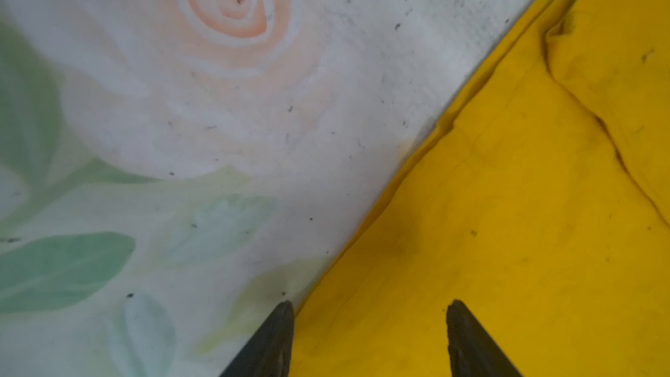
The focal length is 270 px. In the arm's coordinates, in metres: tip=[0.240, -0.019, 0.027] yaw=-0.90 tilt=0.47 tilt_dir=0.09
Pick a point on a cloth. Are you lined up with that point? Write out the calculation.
Cloth: pixel (513, 221)
Where the gripper would land: (357, 294)
Offset right in the image ≈ 0.076 m
Offset up in the image ≈ 0.023 m
Image right, in the arm's axes = (cos(yaw), sin(yaw)) = (cos(-0.90), sin(-0.90)) = (0.622, -0.783)
Image up, in the arm's axes = (-sin(yaw), cos(yaw)) = (0.783, 0.622)
Move = offset right × image right + offset up × image up = 0.076 × (0.622, -0.783) + 0.023 × (0.783, 0.622) = (0.065, -0.045) m
Target = tip + move = (0.240, -0.019) + (0.065, -0.045) = (0.305, -0.064) m
Length of the move = √(0.065² + (-0.045)²) = 0.079 m
Lined up (within 0.02 m)? 0.079 ≥ 0.02, so no
